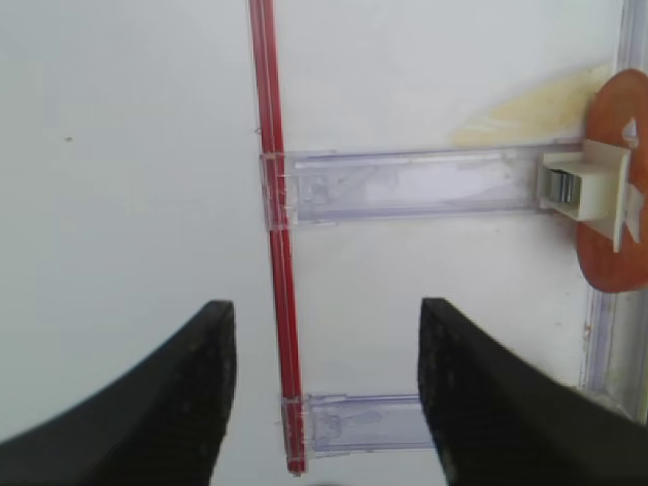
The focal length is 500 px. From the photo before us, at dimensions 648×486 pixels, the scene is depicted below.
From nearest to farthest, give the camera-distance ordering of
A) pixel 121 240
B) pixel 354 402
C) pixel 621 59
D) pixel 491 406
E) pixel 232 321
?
pixel 491 406 → pixel 232 321 → pixel 621 59 → pixel 121 240 → pixel 354 402

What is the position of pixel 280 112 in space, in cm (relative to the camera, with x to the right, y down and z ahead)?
(-2.1, -6.3, 24.1)

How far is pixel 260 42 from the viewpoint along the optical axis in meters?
0.23

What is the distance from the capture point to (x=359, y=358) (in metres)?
0.28

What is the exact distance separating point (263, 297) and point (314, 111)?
0.335 ft

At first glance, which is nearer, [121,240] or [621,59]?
[621,59]

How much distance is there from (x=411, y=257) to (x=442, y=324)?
0.16 metres

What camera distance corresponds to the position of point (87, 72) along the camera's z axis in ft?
0.78

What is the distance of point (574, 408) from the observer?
0.07 metres

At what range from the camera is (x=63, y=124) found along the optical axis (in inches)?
9.69

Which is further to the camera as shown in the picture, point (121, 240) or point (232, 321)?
point (121, 240)

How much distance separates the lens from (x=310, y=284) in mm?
270

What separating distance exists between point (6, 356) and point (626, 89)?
34.0 cm

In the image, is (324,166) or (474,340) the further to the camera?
(324,166)

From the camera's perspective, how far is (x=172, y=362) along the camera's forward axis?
88 mm

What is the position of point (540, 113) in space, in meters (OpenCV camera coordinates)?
(0.102, -0.061, 0.237)

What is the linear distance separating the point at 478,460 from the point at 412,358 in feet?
0.67

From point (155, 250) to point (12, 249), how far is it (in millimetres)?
76

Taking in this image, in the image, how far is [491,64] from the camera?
230 millimetres

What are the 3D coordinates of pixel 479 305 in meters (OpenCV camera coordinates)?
(0.083, 0.033, 0.271)

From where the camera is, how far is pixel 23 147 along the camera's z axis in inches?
9.88

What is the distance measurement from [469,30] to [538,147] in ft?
0.21

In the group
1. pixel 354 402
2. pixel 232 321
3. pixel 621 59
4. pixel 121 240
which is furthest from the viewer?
pixel 354 402
